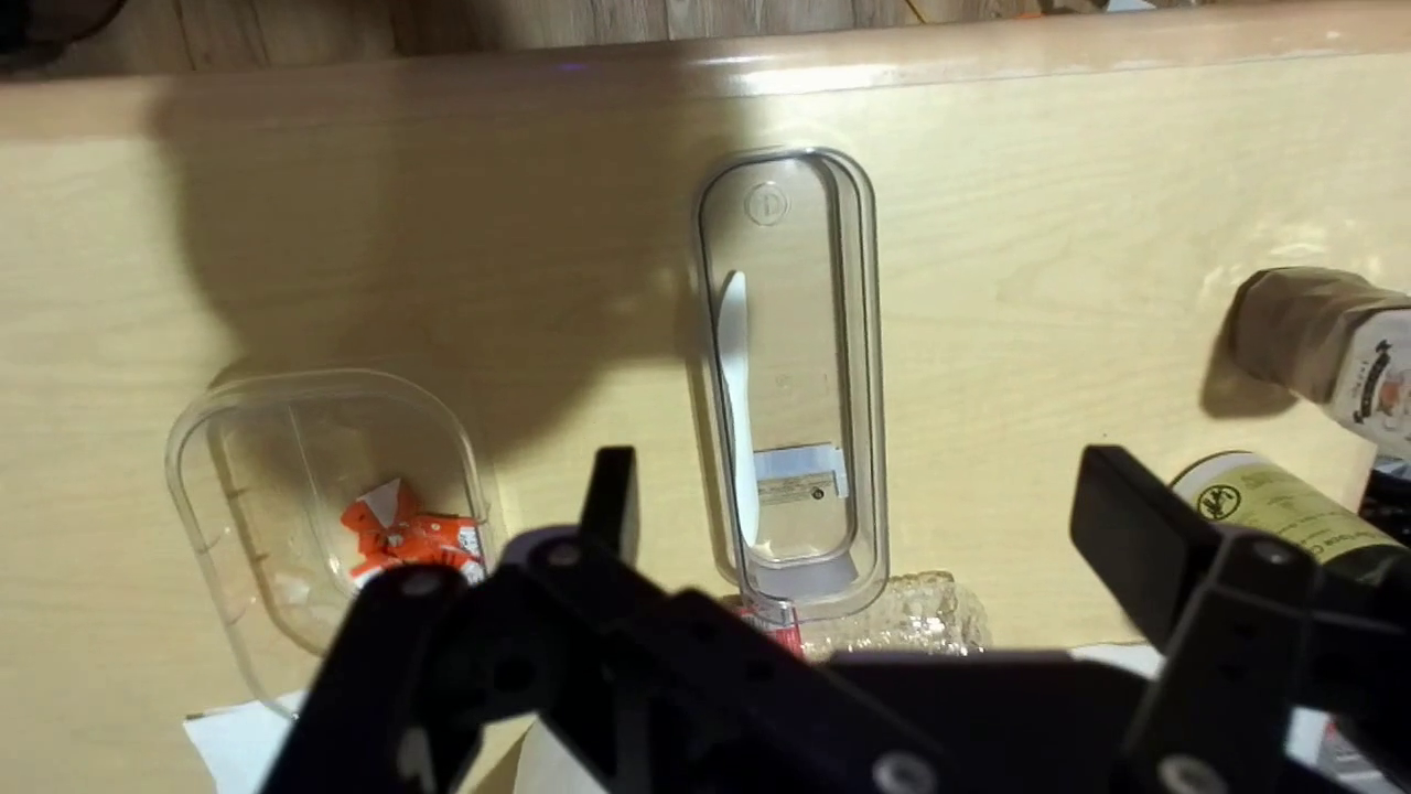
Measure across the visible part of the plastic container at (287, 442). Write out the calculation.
Physical size ≈ 17.4 cm
Opposite edges: (204, 575), (468, 438)
Size in pixels = sqrt((468 - 204)^2 + (575 - 438)^2) = 297 px
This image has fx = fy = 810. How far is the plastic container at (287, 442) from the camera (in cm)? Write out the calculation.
Distance = focal length * physical size / size in pixels = 810 * 17.4 / 297 = 47.5 cm
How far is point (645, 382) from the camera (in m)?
0.44
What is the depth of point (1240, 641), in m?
0.09
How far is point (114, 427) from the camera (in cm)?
42.0
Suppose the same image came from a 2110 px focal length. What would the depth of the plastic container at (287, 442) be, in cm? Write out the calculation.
Distance = focal length * physical size / size in pixels = 2110 * 17.4 / 297 = 123.6 cm
